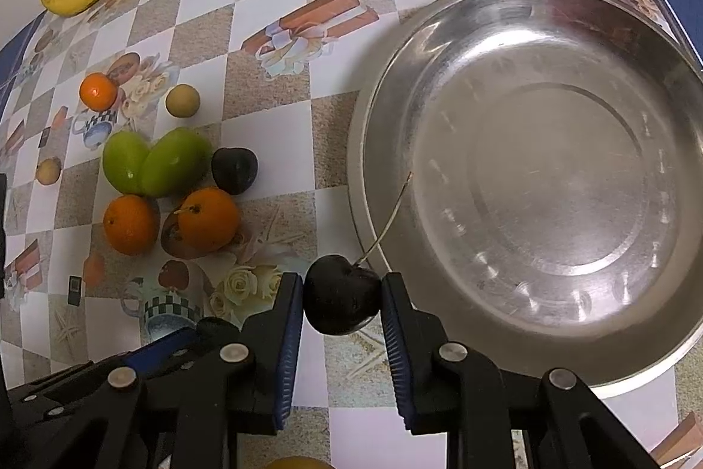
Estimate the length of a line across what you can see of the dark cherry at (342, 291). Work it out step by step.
Physical size ~ 2.7 cm
Edges: (342, 256), (342, 335)
Size in the image = 335 - 256 = 79 px
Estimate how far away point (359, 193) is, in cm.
17.0
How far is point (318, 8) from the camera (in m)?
0.255
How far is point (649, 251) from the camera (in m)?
0.148
